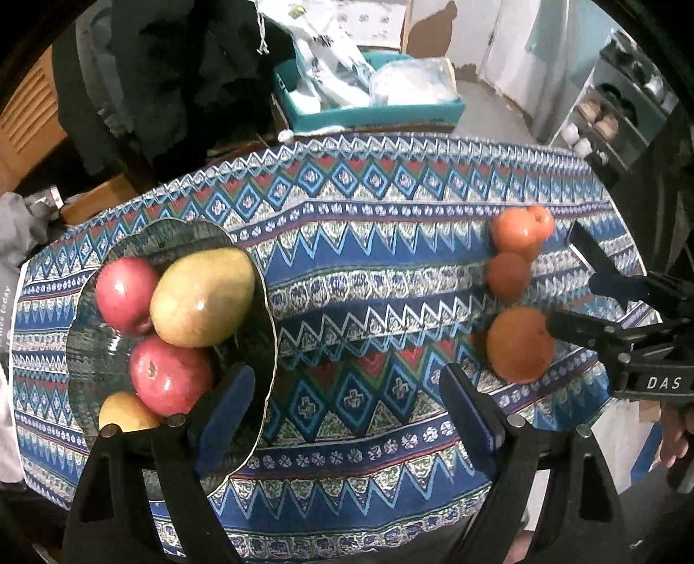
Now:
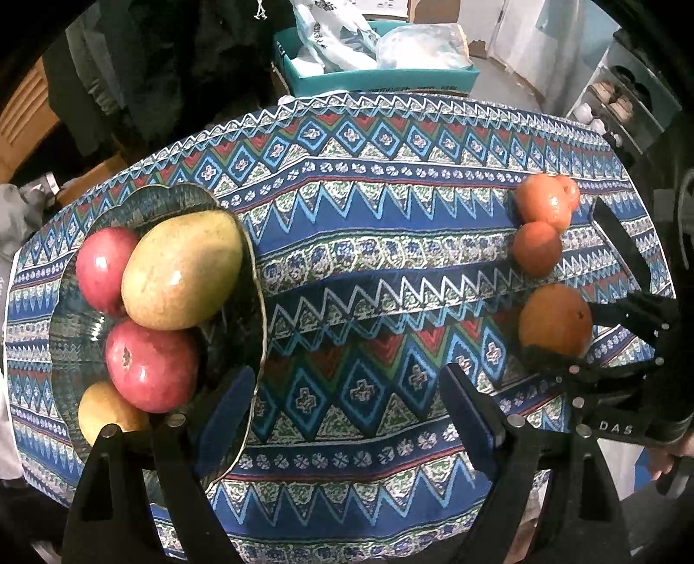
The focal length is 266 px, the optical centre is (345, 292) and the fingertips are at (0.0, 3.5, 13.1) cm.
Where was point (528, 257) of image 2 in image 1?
[500, 284]
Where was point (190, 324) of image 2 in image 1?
[211, 343]
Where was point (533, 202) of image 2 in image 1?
[506, 234]
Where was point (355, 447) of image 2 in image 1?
[348, 445]
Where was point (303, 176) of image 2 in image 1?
[304, 216]
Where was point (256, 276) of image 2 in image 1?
[267, 305]
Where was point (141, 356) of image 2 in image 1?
[166, 369]
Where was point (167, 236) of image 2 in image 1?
[193, 269]
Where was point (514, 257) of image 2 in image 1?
[488, 283]
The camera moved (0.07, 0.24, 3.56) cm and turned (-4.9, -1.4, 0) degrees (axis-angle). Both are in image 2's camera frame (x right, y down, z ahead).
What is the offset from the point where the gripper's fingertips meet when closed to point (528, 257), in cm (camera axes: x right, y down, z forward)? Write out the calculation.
Same point in image 1: (500, 284)
Lens distortion: too large to triangulate
Estimated depth ~ 17.5 cm
Right of the camera ~ 14.7 cm
Down from the camera ~ -2.8 cm
From the fingertips = (right, down, depth) - fingertips = (14.7, -2.8, 17.5) - (0.0, 3.5, 13.1) = (14.7, -6.3, 4.4) cm
Between the fingers? no
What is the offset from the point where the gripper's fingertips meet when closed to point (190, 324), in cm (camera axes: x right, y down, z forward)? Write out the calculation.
Same point in image 1: (211, 343)
Lens distortion: too large to triangulate
Estimated depth ~ 12.8 cm
Right of the camera ~ -8.5 cm
Down from the camera ~ 1.7 cm
From the fingertips = (right, down, depth) - fingertips = (-8.5, 1.7, 12.8) - (0.0, 3.5, 13.1) = (-8.5, -1.8, -0.3) cm
Between the fingers? no
